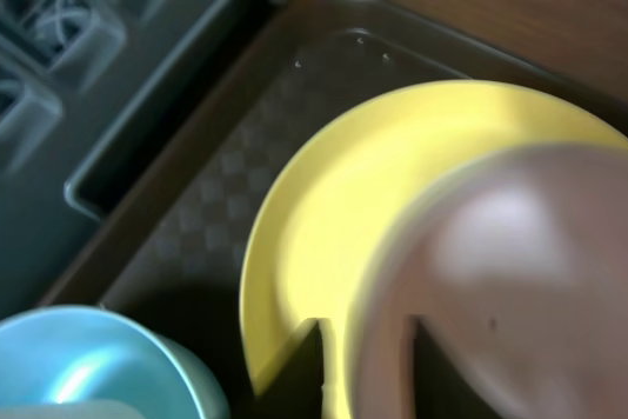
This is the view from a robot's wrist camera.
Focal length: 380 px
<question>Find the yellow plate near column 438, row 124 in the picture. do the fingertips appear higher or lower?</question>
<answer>lower</answer>
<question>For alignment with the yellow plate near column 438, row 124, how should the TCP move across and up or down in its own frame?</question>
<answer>right: 3.6 cm and up: 3.3 cm</answer>
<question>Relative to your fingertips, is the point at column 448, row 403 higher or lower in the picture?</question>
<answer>lower</answer>
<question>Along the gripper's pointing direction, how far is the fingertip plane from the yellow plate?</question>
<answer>approx. 10.8 cm</answer>
